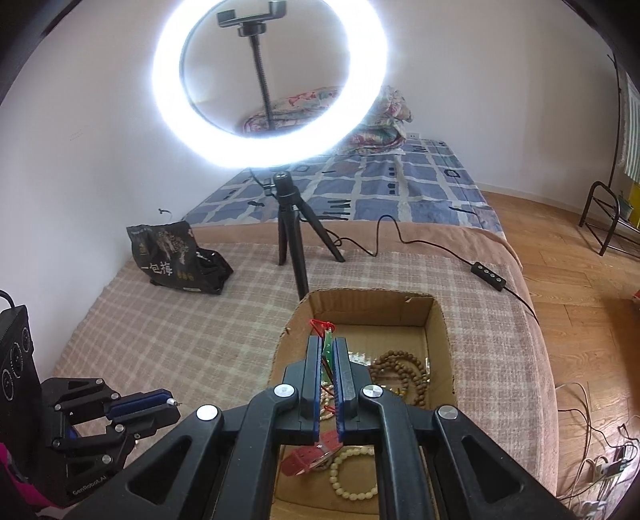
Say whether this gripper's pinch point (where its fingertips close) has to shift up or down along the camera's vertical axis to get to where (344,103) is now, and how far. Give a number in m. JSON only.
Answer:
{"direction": "up", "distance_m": 0.215}

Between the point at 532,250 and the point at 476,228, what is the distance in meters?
0.773

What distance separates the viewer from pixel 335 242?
48.8 cm

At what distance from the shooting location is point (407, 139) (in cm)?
119.5

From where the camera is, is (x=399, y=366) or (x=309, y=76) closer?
(x=399, y=366)

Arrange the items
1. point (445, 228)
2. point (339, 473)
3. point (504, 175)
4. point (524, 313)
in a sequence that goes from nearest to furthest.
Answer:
point (339, 473) → point (524, 313) → point (445, 228) → point (504, 175)

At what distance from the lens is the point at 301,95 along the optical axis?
85.9 centimetres

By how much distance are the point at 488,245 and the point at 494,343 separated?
0.244 metres

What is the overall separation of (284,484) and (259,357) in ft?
0.576

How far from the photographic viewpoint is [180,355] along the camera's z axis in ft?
1.100

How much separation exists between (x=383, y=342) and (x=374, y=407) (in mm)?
245

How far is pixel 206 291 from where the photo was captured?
423 millimetres

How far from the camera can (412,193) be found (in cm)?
65.8

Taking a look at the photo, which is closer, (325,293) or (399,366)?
(399,366)

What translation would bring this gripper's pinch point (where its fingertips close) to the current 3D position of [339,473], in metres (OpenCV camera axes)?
(0.017, 0.162, 0.063)

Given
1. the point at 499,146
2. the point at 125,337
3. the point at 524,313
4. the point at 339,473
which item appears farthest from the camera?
the point at 499,146

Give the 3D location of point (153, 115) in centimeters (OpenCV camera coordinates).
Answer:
(-56.2, -54.6, 54.0)

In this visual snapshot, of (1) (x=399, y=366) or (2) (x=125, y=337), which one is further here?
(2) (x=125, y=337)

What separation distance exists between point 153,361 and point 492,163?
1860 millimetres

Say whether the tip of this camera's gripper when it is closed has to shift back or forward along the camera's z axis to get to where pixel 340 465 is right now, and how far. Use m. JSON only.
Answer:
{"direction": "forward", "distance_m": 0.069}

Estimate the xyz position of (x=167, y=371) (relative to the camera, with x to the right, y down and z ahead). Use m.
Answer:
(-0.243, 0.147, 0.313)

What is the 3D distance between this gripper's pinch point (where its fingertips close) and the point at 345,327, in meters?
0.209

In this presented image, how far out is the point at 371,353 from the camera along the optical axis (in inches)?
11.67

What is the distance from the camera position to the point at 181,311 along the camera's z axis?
40.6 cm

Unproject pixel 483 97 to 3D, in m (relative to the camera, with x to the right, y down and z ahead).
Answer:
(0.957, -1.068, 0.918)

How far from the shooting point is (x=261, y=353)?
325mm

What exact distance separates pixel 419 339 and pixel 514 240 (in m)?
1.076
